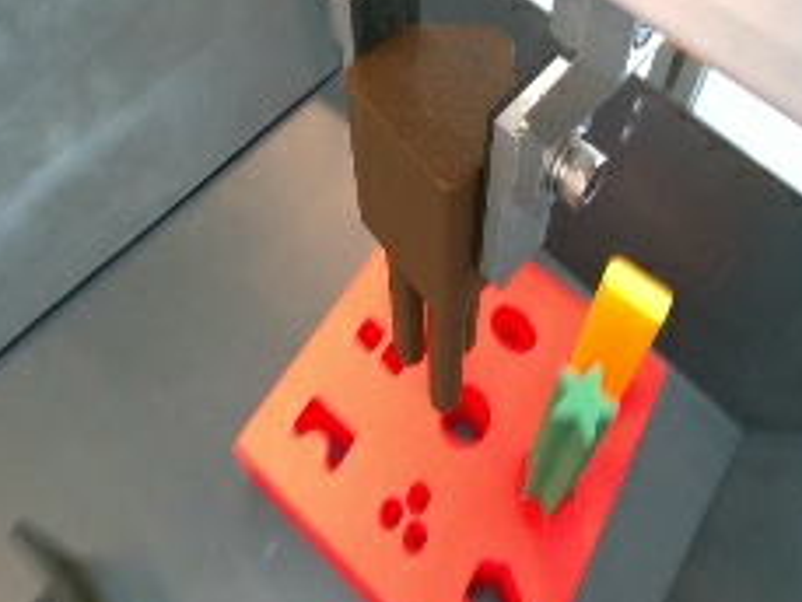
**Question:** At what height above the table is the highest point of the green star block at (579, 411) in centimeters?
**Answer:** 15.1

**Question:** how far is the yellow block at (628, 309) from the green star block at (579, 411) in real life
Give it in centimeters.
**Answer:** 6.9

